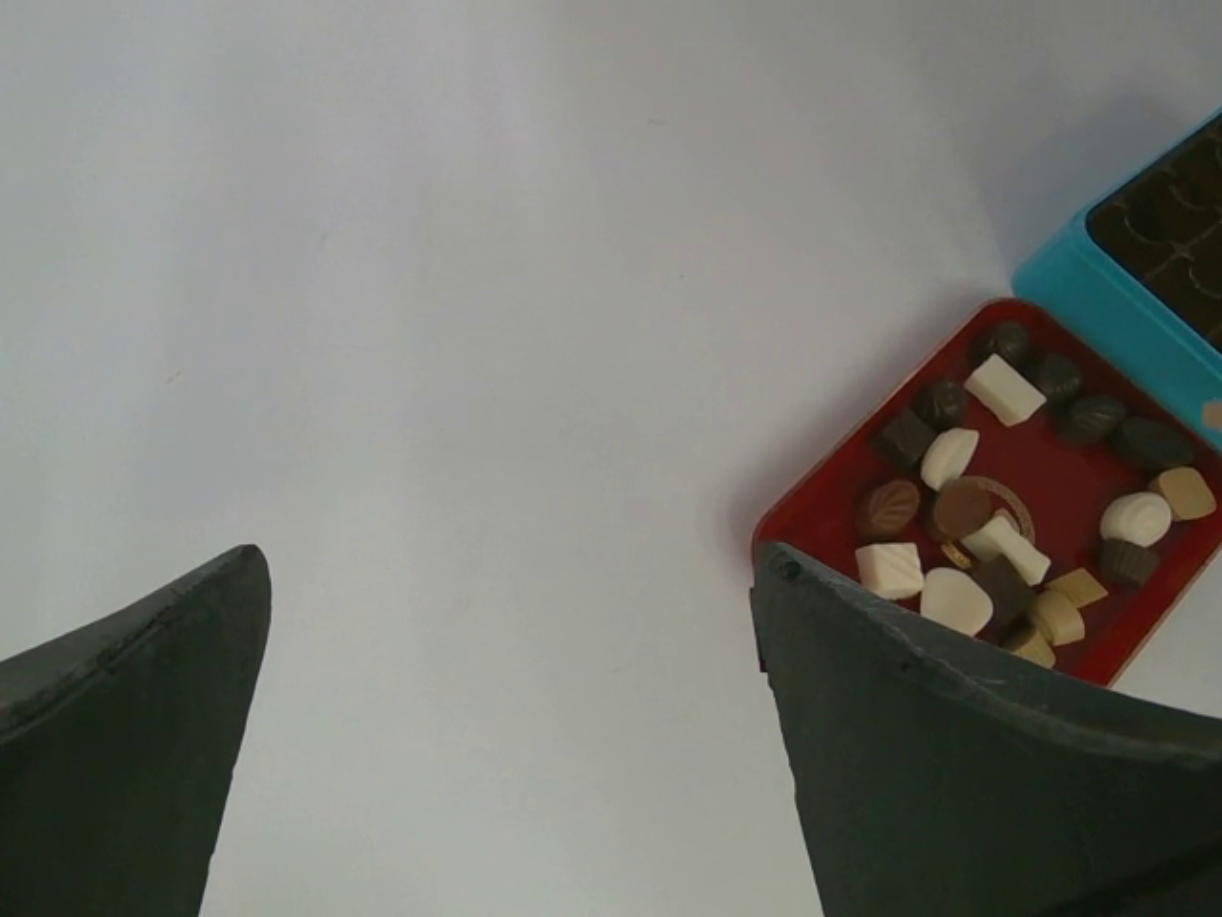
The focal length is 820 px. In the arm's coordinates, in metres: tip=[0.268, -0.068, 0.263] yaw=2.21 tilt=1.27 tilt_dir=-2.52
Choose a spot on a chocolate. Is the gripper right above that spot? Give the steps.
Chocolate: pixel (886, 511)
Spot straight below the gripper: (488, 707)
Offset right in the picture ≈ 0.199 m
Offset up in the picture ≈ 0.093 m
Picture right, in the arm's axes = (cos(yaw), sin(yaw)) = (cos(2.21), sin(2.21)) = (-0.597, 0.803)
Picture up, in the arm's axes = (-sin(yaw), cos(yaw)) = (-0.803, -0.597)
Move = offset right * picture right + offset up * picture up = 0.199 * (-0.597, 0.803) + 0.093 * (-0.803, -0.597) = (-0.193, 0.104) m
New position = tip + move = (0.268, -0.068) + (-0.193, 0.104) = (0.075, 0.036) m
Distance to move = sqrt((-0.193)^2 + 0.104^2) = 0.219 m
Lined up (within 0.02 m)? 0.219 >= 0.02, so no
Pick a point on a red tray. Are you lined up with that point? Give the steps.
Red tray: pixel (1068, 482)
Spot straight below the gripper: (488, 707)
Offset right in the picture ≈ 0.310 m
Offset up in the picture ≈ 0.116 m
Picture right, in the arm's axes = (cos(yaw), sin(yaw)) = (cos(2.21), sin(2.21)) = (-0.597, 0.803)
Picture up, in the arm's axes = (-sin(yaw), cos(yaw)) = (-0.803, -0.597)
Move = offset right * picture right + offset up * picture up = 0.310 * (-0.597, 0.803) + 0.116 * (-0.803, -0.597) = (-0.278, 0.180) m
New position = tip + move = (0.268, -0.068) + (-0.278, 0.180) = (-0.010, 0.112) m
Distance to move = sqrt((-0.278)^2 + 0.180^2) = 0.331 m
Lined up (within 0.02 m)? 0.331 >= 0.02, so no
